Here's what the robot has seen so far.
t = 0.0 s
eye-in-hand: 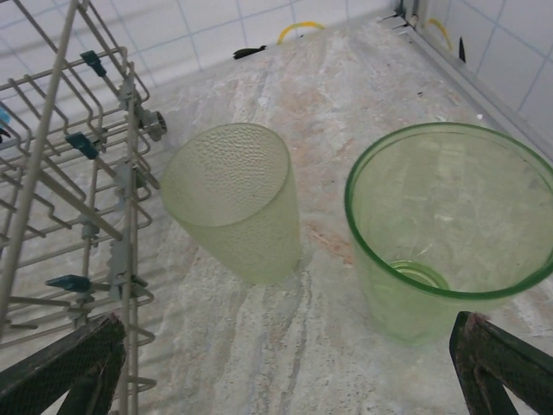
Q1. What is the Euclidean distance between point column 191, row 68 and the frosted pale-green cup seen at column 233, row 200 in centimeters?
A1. 31.1 centimeters

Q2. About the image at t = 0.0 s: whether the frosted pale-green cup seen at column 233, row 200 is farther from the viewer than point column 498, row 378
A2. Yes

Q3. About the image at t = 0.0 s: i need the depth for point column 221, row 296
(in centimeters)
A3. 27.8 centimeters

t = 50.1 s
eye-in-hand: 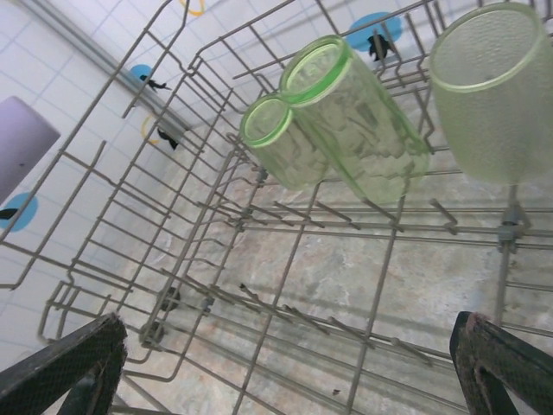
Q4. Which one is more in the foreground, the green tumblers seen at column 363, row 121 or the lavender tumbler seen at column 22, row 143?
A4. The green tumblers

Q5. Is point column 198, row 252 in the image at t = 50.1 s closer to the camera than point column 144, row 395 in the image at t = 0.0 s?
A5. No

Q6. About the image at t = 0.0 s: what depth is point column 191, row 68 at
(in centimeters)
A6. 49.2 centimeters

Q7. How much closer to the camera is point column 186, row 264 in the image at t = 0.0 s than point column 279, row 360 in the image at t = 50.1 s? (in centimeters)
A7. 5.0 centimeters

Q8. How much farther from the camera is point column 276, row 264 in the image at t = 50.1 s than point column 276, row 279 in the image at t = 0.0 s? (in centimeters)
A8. 15.7 centimeters

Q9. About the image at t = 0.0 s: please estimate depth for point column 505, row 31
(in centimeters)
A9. 36.0 centimeters

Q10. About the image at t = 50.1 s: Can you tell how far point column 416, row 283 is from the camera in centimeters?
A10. 30.5 centimeters

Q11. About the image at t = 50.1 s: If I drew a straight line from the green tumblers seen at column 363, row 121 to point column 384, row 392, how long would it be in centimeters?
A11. 22.0 centimeters

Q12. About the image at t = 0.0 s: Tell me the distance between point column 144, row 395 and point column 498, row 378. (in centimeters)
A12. 24.9 centimeters

